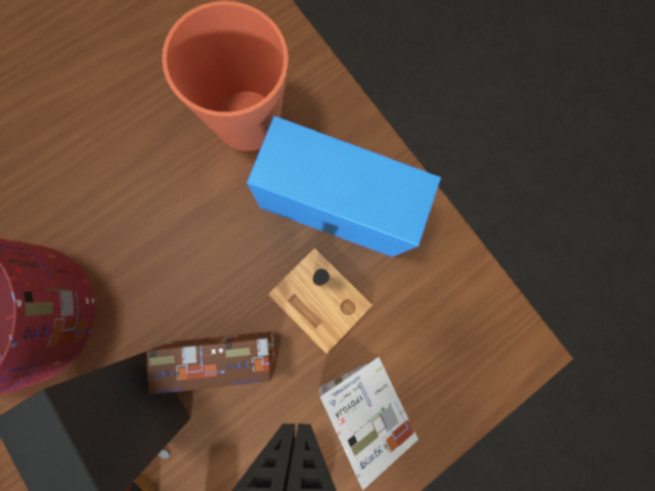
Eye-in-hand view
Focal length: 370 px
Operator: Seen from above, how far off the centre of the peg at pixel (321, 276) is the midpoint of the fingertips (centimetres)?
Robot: ~6 cm
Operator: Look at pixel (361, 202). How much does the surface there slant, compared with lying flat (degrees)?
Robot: ~0 deg
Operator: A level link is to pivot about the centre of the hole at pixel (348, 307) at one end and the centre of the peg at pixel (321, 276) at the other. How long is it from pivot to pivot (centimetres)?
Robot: ~4 cm
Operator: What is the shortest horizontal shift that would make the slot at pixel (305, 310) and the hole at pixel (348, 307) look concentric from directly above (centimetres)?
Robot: ~4 cm
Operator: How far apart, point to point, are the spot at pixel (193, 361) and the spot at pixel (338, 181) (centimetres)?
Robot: ~17 cm
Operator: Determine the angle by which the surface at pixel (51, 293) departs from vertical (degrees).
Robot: ~0 deg
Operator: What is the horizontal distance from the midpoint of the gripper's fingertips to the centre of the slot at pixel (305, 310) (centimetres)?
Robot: ~3 cm
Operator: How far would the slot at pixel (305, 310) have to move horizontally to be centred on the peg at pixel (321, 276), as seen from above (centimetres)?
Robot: ~3 cm
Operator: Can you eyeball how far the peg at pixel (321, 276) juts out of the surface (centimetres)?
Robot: ~5 cm
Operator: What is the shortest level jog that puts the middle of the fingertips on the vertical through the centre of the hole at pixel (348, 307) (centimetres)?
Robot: ~5 cm
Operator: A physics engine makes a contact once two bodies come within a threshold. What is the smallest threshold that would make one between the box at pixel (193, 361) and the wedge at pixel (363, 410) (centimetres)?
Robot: ~4 cm
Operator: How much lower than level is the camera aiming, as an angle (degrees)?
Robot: ~82 deg
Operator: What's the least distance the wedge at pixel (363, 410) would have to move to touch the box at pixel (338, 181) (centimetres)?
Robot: ~9 cm
